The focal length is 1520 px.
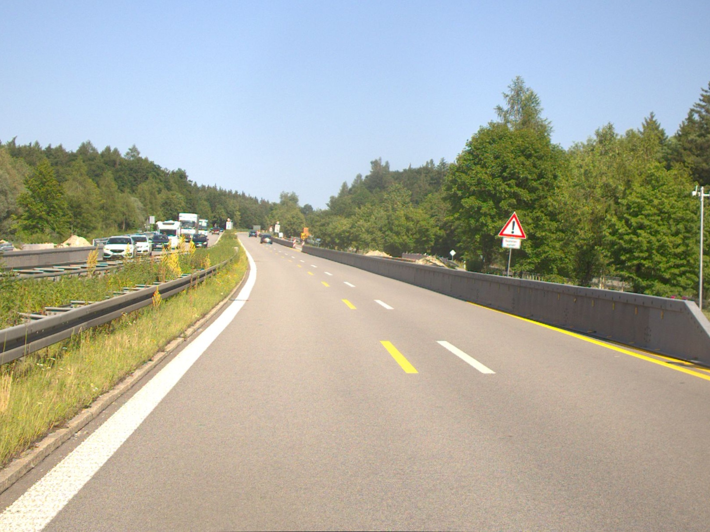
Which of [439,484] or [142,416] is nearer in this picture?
[439,484]

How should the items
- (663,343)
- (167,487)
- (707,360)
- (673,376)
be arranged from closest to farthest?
(167,487), (673,376), (707,360), (663,343)

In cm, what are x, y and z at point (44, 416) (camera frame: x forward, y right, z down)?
(1081, -222, 106)

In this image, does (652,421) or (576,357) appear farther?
(576,357)

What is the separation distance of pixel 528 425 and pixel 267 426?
7.17 ft

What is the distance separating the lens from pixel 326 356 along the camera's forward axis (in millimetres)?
20365

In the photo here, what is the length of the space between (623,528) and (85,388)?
6.44 meters

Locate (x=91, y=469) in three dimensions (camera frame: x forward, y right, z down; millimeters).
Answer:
(10251, -1778, 1365)

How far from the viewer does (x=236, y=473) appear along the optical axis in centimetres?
1015

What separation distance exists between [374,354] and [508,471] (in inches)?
416

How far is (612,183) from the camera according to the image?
58.1 m

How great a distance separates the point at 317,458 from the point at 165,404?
3875 mm

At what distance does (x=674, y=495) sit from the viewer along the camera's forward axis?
929cm

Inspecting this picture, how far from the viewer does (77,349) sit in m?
16.7

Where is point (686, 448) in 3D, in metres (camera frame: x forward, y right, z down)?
(11.33, 2.46, 1.35)

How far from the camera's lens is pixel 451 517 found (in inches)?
340

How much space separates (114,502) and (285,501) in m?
1.02

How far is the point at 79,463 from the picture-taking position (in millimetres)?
10520

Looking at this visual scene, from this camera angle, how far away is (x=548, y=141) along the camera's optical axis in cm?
7826

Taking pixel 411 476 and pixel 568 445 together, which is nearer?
pixel 411 476

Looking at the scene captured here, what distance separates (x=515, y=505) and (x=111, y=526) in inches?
94.2

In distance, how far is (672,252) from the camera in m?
49.8

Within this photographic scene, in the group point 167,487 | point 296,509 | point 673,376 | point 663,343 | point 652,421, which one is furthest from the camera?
point 663,343
